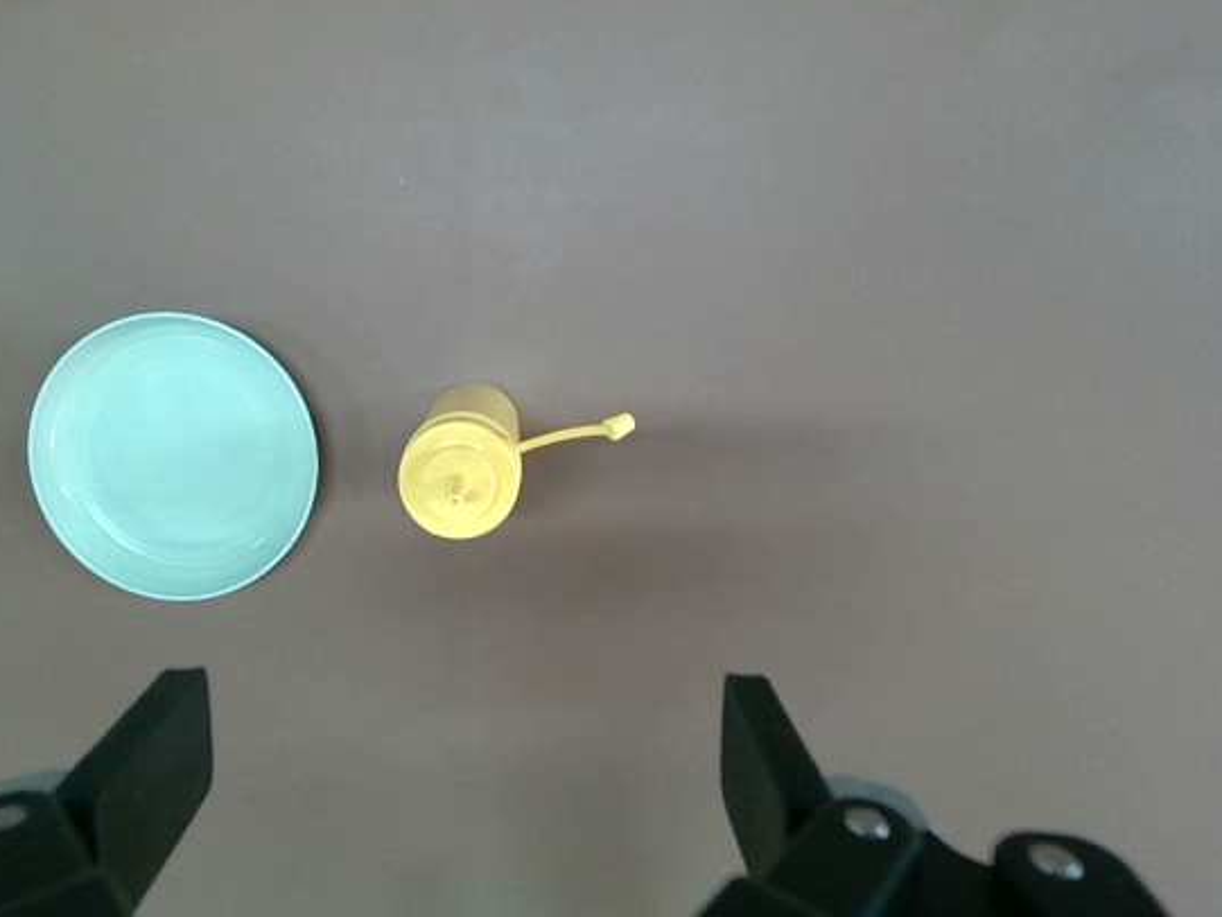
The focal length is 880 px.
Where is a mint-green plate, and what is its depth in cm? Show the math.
Pixel: (172, 437)
Opposite edges: (30, 456), (317, 456)
Apparent span = 317 - 30 = 287 px
Actual span ~ 19.6 cm
Distance = focal length * actual span / apparent span = 880 * 19.6 / 287 = 60.1 cm
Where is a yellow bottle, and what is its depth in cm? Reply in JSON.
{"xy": [459, 477], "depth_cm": 42.9}
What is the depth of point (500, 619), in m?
0.62
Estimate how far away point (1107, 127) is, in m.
0.57
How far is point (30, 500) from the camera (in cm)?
62.1
